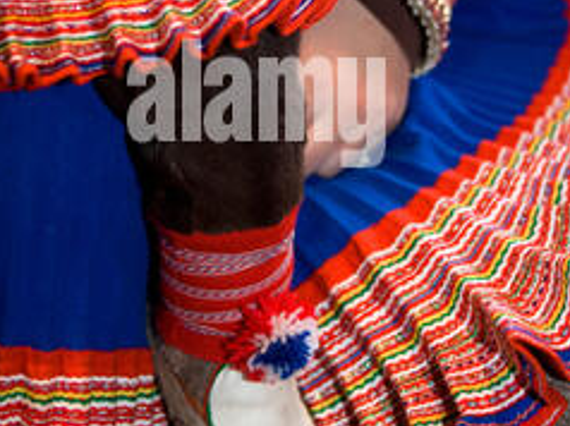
the red and blue pom-pom camera distance ... 92.6 centimeters
the spot at pixel (255, 190) camera distance ... 89.0 centimeters
the spot at pixel (49, 391) camera distance ... 95.6 centimeters
the spot at pixel (56, 324) camera distance ... 96.6 centimeters
the spot at pixel (116, 405) camera distance ... 97.3 centimeters
dist the red and blue pom-pom at (274, 338) to the spot at pixel (56, 324) ... 14.8 centimeters
distance from the spot at pixel (49, 391) to the spot at pixel (116, 405) ... 4.7 centimeters
